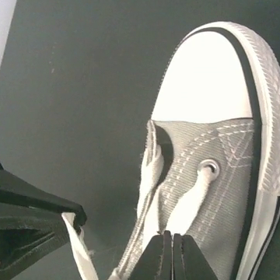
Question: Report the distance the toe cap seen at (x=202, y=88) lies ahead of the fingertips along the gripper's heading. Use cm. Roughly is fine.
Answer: Along the tool axis, the toe cap seen at (x=202, y=88) sits beyond the tool tip by 6cm.

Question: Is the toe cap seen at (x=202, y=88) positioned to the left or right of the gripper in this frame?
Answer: In the photo, the toe cap seen at (x=202, y=88) is found to the right of the gripper.

